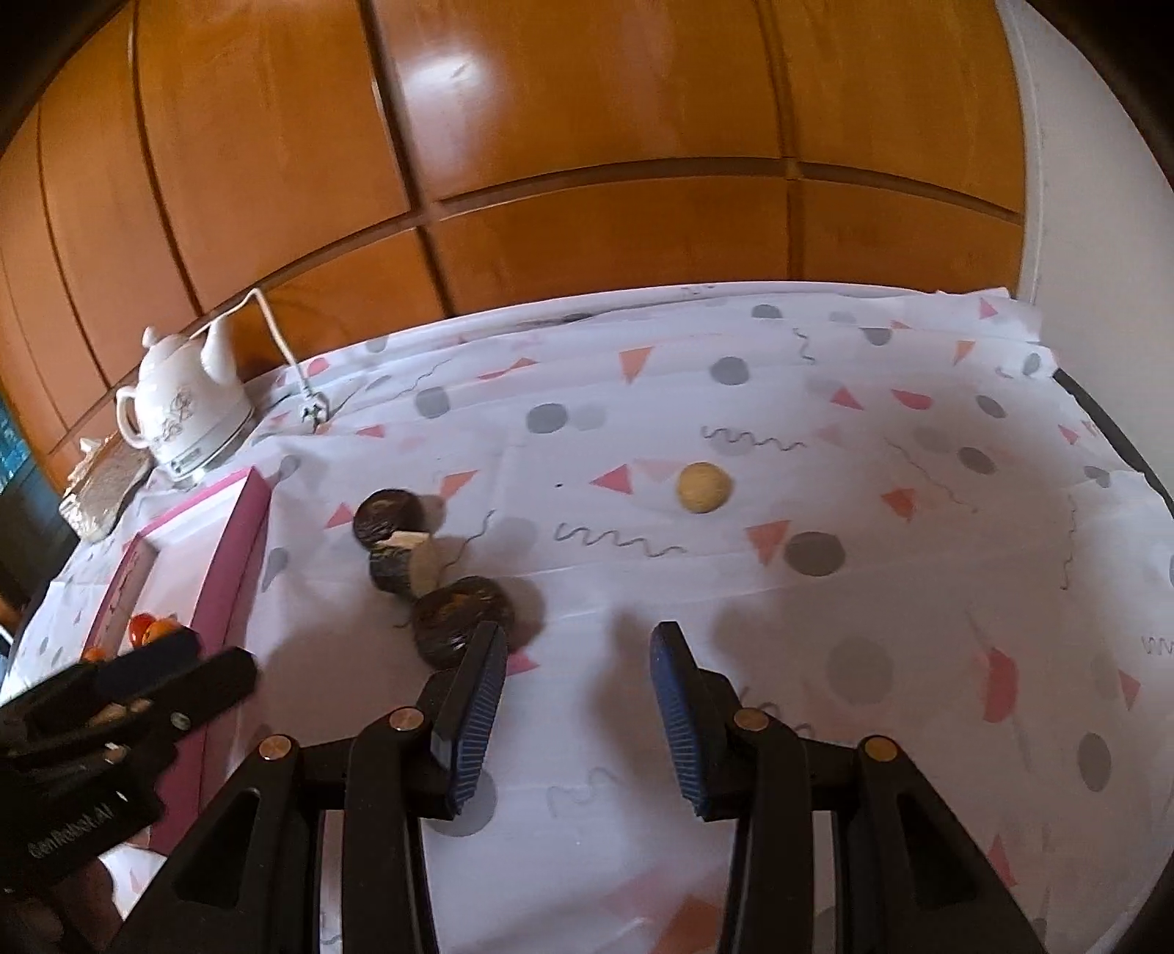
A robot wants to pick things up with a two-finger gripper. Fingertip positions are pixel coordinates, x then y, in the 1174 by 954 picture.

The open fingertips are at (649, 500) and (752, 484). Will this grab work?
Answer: Yes

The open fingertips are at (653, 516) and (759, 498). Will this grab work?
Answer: No

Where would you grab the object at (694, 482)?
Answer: [[682, 461], [725, 528]]

